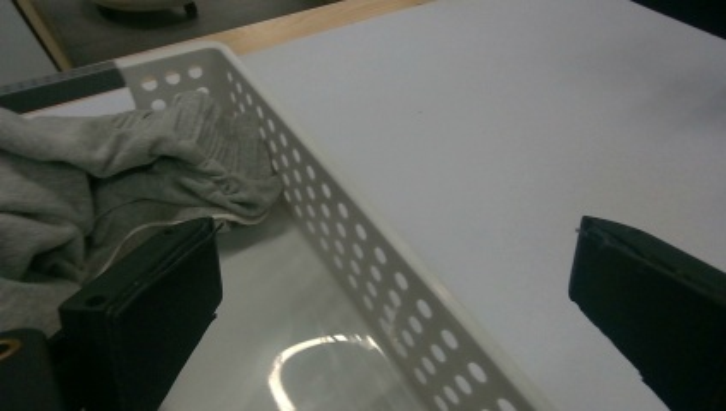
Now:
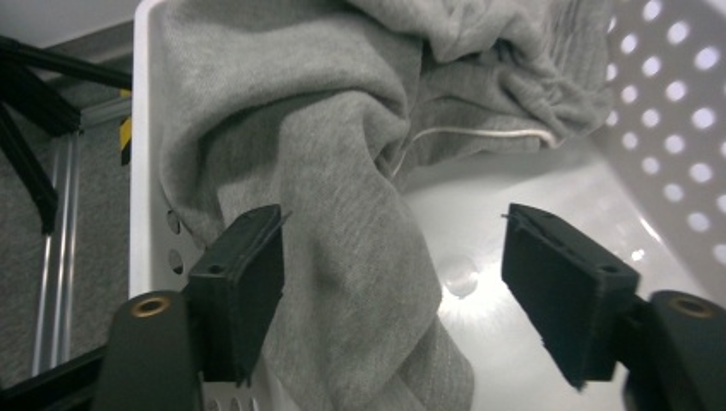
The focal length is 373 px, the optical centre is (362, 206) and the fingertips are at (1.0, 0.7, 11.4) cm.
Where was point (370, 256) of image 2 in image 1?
out of view
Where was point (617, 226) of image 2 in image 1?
[305, 277]
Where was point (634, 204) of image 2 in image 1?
[318, 257]
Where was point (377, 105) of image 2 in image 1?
[17, 221]
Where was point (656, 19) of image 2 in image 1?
[274, 130]
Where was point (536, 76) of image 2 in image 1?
[207, 175]
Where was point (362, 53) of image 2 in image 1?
[1, 183]
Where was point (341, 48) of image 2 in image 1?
out of view
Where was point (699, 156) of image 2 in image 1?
[336, 218]
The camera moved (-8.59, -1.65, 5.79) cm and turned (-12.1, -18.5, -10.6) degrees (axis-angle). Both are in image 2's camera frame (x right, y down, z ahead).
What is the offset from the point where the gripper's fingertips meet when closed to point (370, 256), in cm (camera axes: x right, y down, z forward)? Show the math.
In image 1: out of view, so can't triangulate
Depth ≈ 11.1 cm
Right of the camera = (x − centre x) × depth ÷ focal length = (370 − 362) × 11.1 ÷ 373 = 0.2 cm
Down from the camera = (y − centre y) × depth ÷ focal length = (256 − 206) × 11.1 ÷ 373 = 1.5 cm
Offset = (right, down, depth) − fingertips = (0.2, 1.5, 11.1) − (1.0, 0.7, 11.4) = (-0.8, 0.8, -0.3) cm
Between the fingers? yes
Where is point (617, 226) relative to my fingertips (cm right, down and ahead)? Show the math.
In image 1: (305, 277)
Lens distortion: small
With the camera's turn undone = (305, 277) rotated by (12.1, 18.5, 10.6) degrees = (422, 197)
Shift in x = 422 − 617 = -195 px
Pixels from centre = 422 − 362 = 60 px
Depth = (focal length × move right − pixels from centre × move ahead) ÷ shift = (373 × (-8.59) − 60 × 5.79) ÷ (-195) = (-3204.07 − 347.4) ÷ (-195) = -3551.47 ÷ (-195) = 18.2 cm
Right of the camera = (x − centre x) × depth ÷ focal length = (617 − 362) × 18.2 ÷ 373 = 12.4 cm
Down from the camera = (y − centre y) × depth ÷ focal length = (226 − 206) × 18.2 ÷ 373 = 1.0 cm
Offset = (right, down, depth) − fingertips = (12.4, 1.0, 18.2) − (1.0, 0.7, 11.4) = (11.4, 0.3, 6.8) cm
Between the fingers? no
